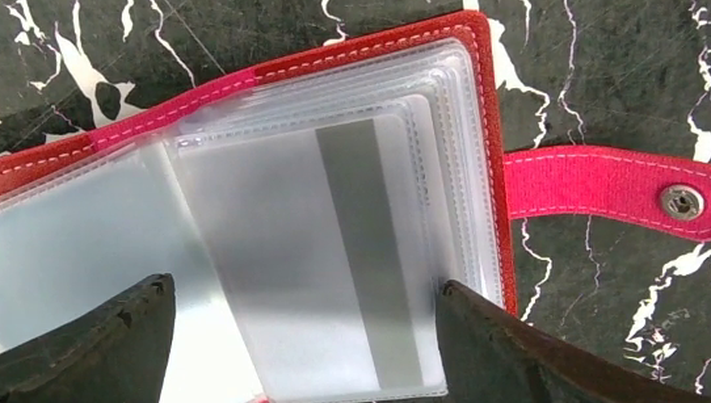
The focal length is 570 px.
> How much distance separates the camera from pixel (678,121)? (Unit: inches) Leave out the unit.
6.4
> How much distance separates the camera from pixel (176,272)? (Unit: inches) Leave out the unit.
5.7
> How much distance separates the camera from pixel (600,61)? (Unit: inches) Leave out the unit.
6.0
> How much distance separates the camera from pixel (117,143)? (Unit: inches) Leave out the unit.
5.1
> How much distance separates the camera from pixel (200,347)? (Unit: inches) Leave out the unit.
6.2
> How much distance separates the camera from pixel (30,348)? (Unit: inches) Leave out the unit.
3.6
